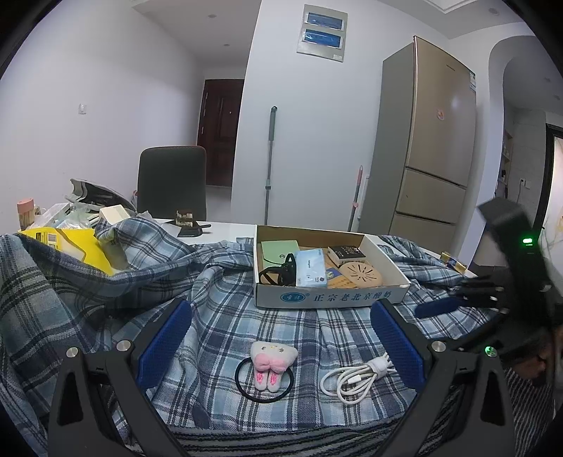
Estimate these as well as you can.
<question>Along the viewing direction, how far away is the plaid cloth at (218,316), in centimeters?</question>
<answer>24.8 cm.</answer>
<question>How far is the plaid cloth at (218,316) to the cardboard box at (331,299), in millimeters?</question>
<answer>148 mm.</answer>
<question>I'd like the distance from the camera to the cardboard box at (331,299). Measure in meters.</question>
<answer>0.275 m.</answer>
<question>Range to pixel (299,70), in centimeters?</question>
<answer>112.8 cm.</answer>
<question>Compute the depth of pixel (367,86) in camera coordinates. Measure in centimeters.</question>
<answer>115.7 cm.</answer>
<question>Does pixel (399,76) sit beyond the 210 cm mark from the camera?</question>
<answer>No.</answer>
